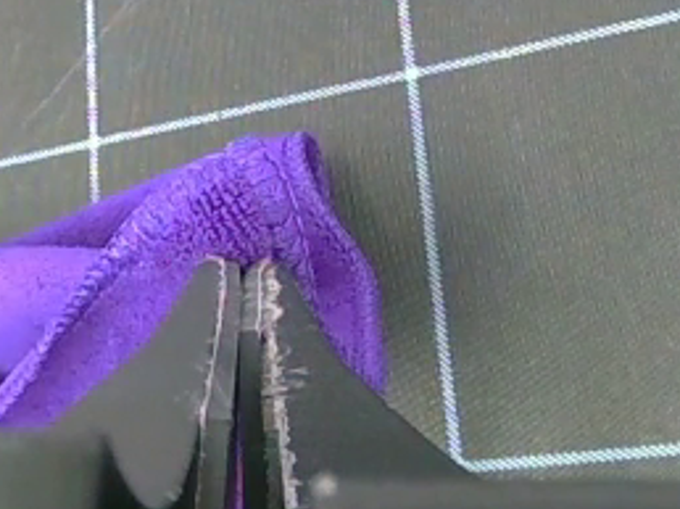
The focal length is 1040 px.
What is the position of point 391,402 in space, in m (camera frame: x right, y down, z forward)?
(0.013, 0.039, 0.280)

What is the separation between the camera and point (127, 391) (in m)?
0.10

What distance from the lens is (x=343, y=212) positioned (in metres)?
0.29

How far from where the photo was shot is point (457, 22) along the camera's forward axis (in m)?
0.29

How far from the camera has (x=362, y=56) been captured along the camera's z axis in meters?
0.30

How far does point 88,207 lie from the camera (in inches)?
12.38

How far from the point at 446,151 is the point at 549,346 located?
0.06m

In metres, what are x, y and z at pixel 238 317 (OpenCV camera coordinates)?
(-0.012, 0.007, 0.124)

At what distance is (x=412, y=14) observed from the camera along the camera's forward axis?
29.6 cm

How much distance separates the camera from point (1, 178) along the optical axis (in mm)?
334

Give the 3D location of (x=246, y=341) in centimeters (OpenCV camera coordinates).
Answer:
(-1.1, 1.0, 11.8)

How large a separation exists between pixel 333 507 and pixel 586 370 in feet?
0.77

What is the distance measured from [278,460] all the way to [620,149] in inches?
8.14

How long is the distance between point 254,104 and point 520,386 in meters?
0.11

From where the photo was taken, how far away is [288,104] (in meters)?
0.30

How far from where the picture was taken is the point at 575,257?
271 millimetres
